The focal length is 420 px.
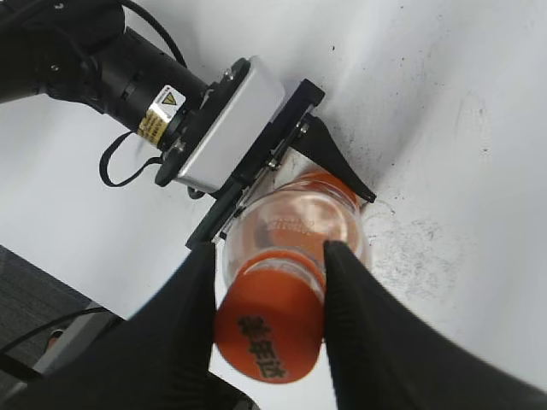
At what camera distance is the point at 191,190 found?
0.290m

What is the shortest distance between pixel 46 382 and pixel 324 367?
0.330 metres

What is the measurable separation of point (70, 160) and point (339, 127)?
0.811 ft

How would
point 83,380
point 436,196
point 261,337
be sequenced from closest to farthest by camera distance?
point 83,380 → point 261,337 → point 436,196

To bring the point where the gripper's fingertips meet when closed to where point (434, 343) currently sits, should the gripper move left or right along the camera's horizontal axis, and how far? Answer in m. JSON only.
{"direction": "right", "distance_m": 0.028}

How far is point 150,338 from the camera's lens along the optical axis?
0.244ft

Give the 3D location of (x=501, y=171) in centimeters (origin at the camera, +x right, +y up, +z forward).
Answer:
(16.6, 1.3, 31.1)

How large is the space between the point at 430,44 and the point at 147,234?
0.924 ft

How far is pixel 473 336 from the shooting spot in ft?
1.082

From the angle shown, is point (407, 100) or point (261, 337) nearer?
point (261, 337)

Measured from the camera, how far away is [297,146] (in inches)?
11.22

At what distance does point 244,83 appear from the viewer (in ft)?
0.661

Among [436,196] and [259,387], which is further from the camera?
[259,387]

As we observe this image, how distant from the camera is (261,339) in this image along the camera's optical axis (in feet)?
0.332

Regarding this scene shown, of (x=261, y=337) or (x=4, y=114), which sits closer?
(x=261, y=337)

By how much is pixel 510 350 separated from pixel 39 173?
43.2cm

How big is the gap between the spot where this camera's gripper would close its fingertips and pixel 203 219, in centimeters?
18.0

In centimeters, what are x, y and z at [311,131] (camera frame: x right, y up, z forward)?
(2.4, 3.9, 28.1)

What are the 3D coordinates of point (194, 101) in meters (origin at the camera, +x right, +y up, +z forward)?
(-0.051, 0.055, 0.262)

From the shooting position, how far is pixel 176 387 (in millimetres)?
77

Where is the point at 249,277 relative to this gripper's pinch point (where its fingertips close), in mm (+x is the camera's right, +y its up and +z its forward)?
(-5, 3, -15)

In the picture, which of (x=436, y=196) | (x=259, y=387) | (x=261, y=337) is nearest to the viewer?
(x=261, y=337)

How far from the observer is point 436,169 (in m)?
0.321

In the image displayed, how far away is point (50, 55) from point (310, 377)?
1.019 ft

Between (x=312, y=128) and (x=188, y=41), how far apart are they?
0.477 ft

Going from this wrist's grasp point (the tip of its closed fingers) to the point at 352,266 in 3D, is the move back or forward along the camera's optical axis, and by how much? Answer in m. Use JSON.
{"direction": "back", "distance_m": 0.020}

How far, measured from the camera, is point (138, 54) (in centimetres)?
25.8
